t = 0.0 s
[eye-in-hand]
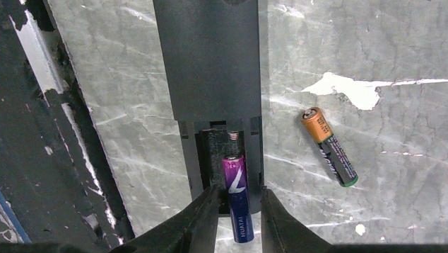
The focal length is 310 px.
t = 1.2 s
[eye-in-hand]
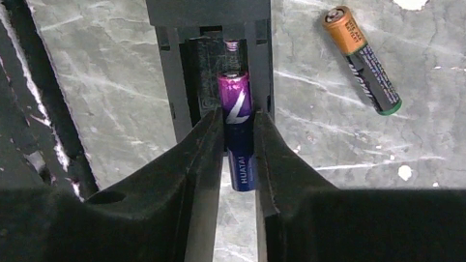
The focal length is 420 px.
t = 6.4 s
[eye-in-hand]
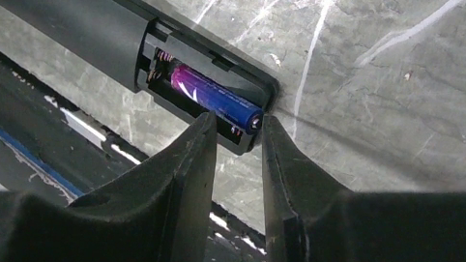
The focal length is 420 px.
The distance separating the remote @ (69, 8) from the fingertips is four inches.
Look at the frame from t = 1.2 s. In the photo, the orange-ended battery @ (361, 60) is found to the right of the gripper.
